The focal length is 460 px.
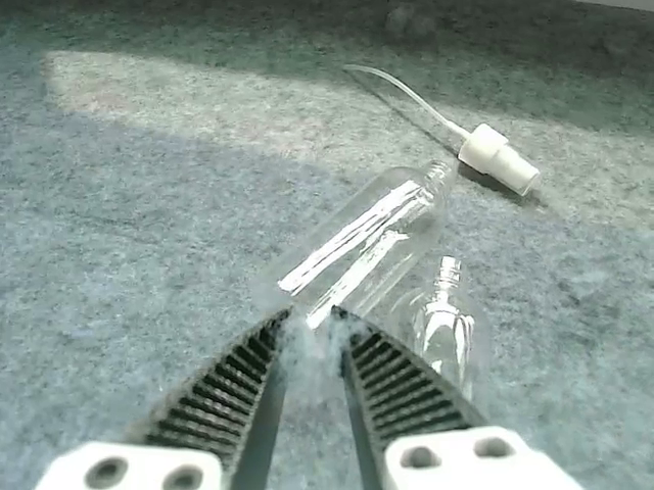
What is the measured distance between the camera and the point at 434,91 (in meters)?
0.302

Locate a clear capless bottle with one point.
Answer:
(359, 240)

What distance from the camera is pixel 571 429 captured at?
183 mm

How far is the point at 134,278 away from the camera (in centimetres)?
21.3

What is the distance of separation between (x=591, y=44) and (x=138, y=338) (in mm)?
363

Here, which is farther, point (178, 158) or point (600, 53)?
point (600, 53)

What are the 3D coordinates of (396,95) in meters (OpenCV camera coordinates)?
(0.045, -0.096, 0.298)

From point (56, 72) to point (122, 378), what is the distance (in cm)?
21.7

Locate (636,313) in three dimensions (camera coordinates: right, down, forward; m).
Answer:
(0.142, 0.032, 0.213)

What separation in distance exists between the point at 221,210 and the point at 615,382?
0.643ft

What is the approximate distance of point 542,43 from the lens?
0.339m

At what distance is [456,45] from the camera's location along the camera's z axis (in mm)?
333

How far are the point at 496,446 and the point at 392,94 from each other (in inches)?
10.11

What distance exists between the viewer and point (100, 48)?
313mm

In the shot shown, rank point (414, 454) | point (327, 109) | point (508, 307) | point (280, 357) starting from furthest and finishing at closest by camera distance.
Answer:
point (327, 109)
point (508, 307)
point (280, 357)
point (414, 454)

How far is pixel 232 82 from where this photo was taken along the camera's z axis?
29.9cm

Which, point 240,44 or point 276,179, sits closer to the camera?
point 276,179

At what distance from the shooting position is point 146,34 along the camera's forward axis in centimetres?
32.5
